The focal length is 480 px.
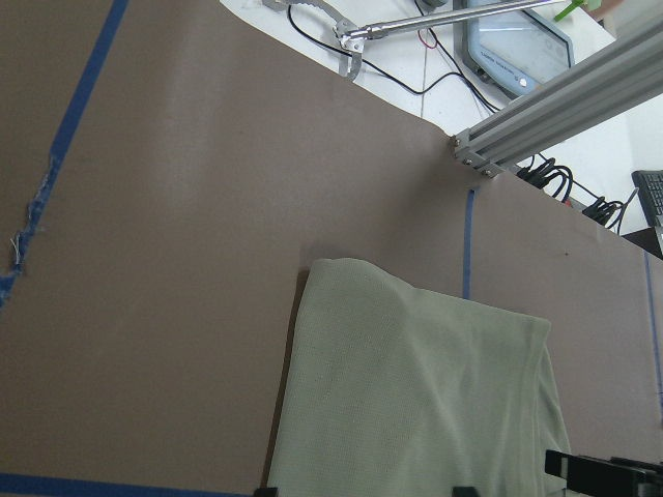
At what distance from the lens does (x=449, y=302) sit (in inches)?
19.54

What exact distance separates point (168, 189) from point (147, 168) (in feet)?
0.071

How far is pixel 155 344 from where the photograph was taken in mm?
331

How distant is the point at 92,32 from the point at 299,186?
0.200 metres

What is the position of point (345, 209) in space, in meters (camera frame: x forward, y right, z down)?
(0.456, 0.013, -0.039)

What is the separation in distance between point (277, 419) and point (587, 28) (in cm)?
121.8

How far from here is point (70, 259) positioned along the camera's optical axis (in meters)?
0.317

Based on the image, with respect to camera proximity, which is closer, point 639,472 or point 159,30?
point 639,472

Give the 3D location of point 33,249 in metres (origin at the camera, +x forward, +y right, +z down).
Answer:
(0.307, -0.190, -0.001)

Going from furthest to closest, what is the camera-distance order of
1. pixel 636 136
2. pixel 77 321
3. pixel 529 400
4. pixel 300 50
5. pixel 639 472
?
pixel 636 136, pixel 300 50, pixel 529 400, pixel 639 472, pixel 77 321

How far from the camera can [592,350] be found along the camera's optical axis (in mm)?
616

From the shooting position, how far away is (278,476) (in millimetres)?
349

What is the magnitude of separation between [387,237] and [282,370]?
0.173 metres

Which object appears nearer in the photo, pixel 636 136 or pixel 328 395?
pixel 328 395

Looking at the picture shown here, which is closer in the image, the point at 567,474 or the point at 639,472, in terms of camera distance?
the point at 639,472

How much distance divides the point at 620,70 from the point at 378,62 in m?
0.361

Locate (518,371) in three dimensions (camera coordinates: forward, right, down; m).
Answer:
(0.525, 0.203, 0.131)

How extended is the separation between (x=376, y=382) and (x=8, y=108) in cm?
34.5

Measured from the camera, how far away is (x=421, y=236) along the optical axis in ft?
1.643

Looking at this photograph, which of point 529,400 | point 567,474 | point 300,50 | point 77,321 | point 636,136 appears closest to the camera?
point 77,321

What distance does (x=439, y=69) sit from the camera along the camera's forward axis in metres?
0.777

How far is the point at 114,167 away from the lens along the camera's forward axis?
34.8 centimetres

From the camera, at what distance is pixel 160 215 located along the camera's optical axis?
35.7 centimetres
